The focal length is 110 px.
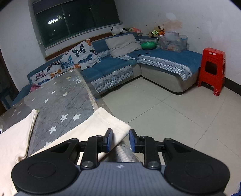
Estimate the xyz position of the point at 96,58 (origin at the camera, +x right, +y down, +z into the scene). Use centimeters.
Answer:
(-41.1, -79.4, 178.0)

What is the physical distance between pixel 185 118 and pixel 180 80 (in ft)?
1.354

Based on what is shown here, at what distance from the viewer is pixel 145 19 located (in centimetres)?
177.0

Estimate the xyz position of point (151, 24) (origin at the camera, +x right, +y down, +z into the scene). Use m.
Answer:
(0.608, -1.583, 1.721)

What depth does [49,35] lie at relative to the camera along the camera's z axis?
1824mm

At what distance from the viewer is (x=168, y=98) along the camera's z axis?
120.8 cm

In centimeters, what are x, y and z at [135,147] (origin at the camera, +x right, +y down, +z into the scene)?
(1.3, 3.7, 9.2)

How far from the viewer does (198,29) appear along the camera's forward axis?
1.012 m

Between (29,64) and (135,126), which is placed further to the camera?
(29,64)

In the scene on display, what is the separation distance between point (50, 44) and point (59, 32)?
1.226ft

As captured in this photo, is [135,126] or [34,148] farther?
[135,126]

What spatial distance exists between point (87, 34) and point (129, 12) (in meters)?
1.127

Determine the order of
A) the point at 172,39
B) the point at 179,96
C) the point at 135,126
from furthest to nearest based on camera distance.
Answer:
the point at 172,39
the point at 179,96
the point at 135,126

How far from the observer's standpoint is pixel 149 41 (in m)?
1.787

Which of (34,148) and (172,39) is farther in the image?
(172,39)

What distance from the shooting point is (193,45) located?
125.8 cm

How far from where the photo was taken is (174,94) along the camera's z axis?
1227 mm

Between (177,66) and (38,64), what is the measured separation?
2.183 m

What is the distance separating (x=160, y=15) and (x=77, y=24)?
1.900m

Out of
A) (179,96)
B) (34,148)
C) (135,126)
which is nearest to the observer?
(34,148)

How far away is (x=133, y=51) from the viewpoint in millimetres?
1809

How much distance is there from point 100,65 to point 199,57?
1.448 metres

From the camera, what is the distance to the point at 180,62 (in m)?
1.067
